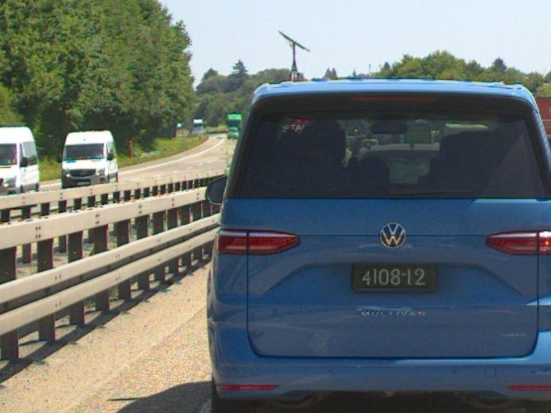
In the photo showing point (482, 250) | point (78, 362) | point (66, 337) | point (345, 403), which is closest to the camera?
point (482, 250)

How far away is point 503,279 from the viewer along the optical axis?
13392mm

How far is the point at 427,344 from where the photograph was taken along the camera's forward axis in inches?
527

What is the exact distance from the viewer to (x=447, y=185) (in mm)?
13436

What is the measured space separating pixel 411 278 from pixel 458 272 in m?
0.24

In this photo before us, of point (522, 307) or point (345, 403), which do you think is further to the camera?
point (345, 403)

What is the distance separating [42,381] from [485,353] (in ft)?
18.0

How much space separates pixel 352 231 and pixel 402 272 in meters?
0.32

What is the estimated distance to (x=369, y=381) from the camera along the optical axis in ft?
43.6

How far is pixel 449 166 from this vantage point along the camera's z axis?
13.4m

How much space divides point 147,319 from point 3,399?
304 inches

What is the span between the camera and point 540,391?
13.3 meters

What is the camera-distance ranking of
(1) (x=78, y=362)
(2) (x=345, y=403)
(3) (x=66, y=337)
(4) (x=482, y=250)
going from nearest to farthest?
(4) (x=482, y=250)
(2) (x=345, y=403)
(1) (x=78, y=362)
(3) (x=66, y=337)

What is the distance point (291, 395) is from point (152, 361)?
645cm

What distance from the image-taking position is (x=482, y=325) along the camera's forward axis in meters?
13.4

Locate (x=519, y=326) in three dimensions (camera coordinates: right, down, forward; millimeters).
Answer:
(1185, 577, 13374)

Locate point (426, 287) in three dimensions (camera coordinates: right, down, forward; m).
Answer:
(0.73, 0.39, 13.46)

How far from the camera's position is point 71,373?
748 inches

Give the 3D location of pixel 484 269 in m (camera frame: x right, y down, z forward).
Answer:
(1.01, 0.30, 13.35)

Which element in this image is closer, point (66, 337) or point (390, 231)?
point (390, 231)

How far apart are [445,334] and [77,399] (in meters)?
4.18

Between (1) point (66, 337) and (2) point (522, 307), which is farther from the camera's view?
(1) point (66, 337)

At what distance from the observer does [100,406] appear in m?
16.3
